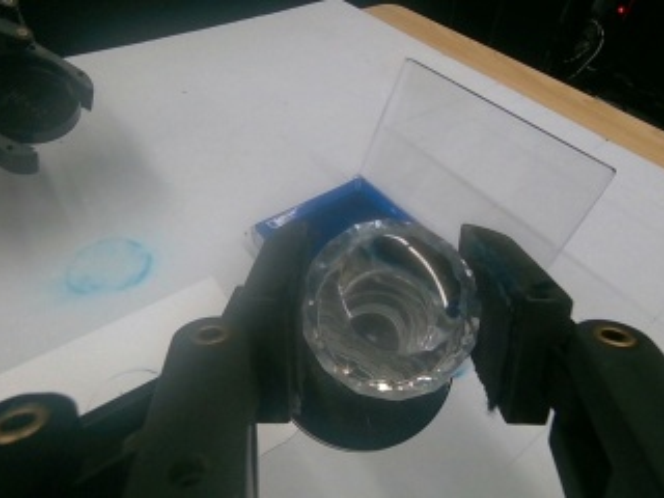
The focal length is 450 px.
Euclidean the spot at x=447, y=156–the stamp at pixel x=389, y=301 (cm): 19.7
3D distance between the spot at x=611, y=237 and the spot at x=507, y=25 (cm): 132.3
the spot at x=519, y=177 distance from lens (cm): 23.6
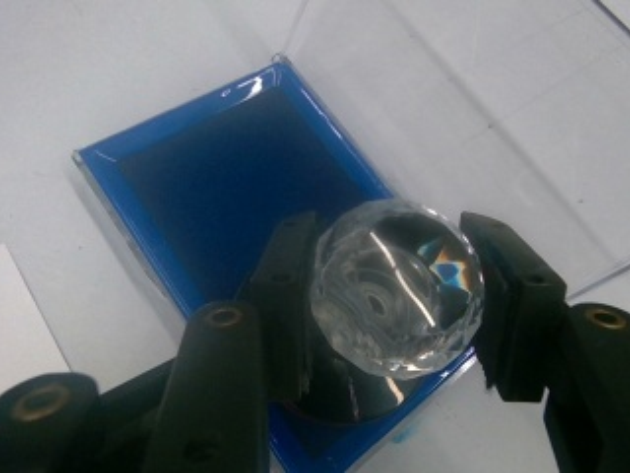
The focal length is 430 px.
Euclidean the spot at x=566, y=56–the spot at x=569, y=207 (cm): 9.2
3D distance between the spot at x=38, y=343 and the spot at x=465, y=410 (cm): 14.3
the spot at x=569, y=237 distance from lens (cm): 17.6
